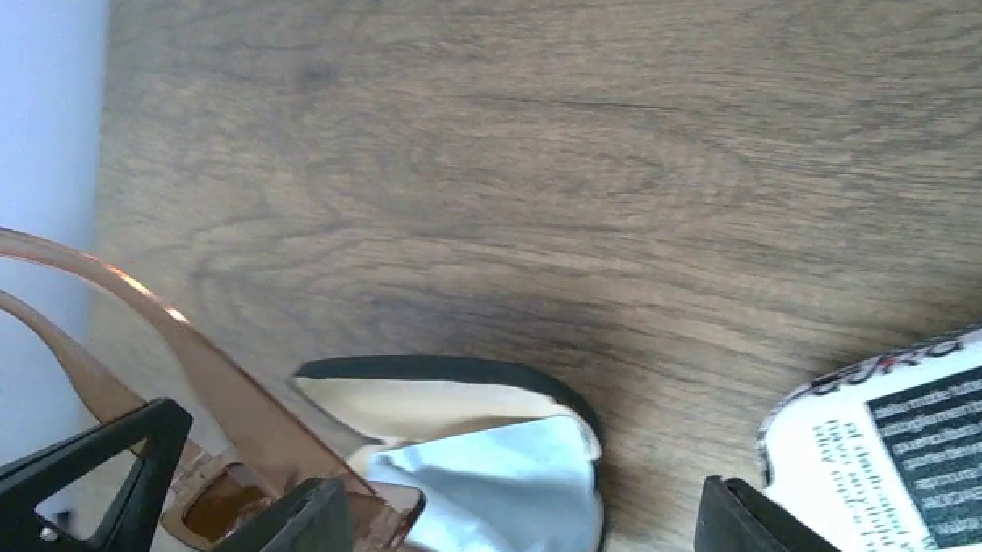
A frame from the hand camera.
Can you tell me the distance from the gripper's fingers to the cloth seen at (511,510)? Measure in centimetres. -> 16.5 centimeters
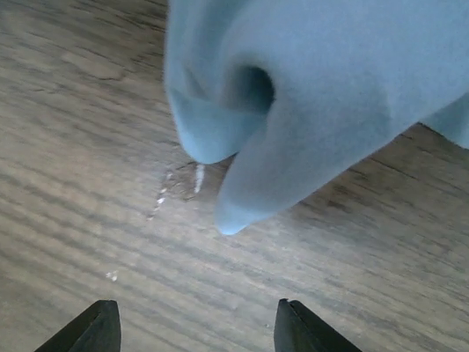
Can you tell me the distance from the gripper's fingers to the light blue cloth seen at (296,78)? Measure in centimetres. -> 7.0 centimeters
